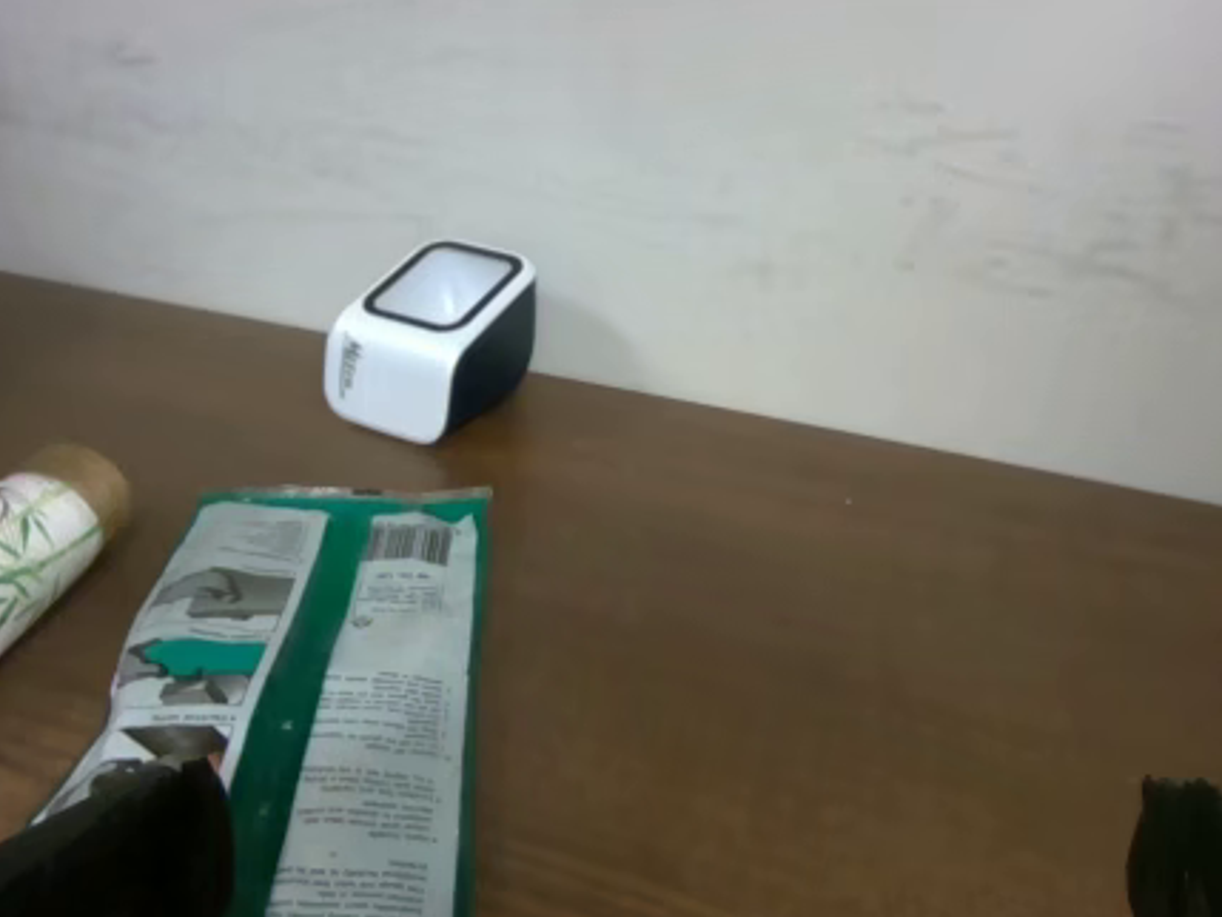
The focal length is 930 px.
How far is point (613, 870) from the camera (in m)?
0.298
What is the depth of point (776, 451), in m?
0.587
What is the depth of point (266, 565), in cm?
39.0
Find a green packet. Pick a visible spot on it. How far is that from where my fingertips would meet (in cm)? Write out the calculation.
Where the fingertips would meet: pixel (653, 828), depth: about 9.5 cm
Green packet: pixel (300, 659), depth: about 33.8 cm
Forward = object depth - fingertip depth = 33.8 - 9.5 = 24.3 cm
Right of the fingertips: about -13.0 cm
Down from the fingertips: about 2.8 cm
Distance = sqrt(forward^2 + right^2 + down^2) = sqrt(24.3^2 + (-13.0)^2 + 2.8^2) = 27.7 cm
